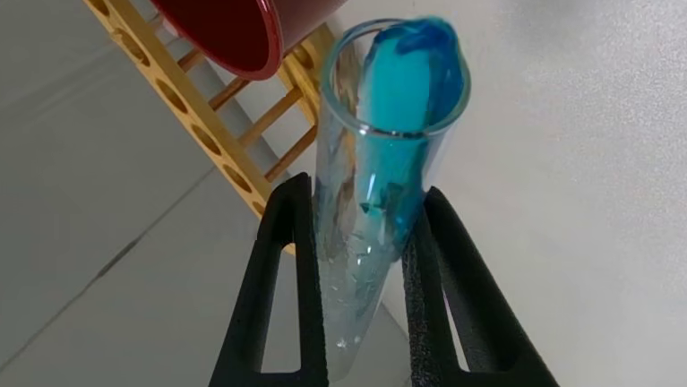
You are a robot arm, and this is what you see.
Question: Give me the range from the camera to point [572, 298].
A. 0.35 m B. 0.08 m C. 0.70 m D. 0.17 m
Answer: A. 0.35 m

Question: Between point [225, 252] and point [45, 148], what's the distance?
A. 0.48 m B. 0.20 m C. 0.31 m D. 0.76 m
Answer: B. 0.20 m

Question: What's the camera's distance to point [45, 148]?
A. 0.22 m B. 0.46 m
Answer: B. 0.46 m

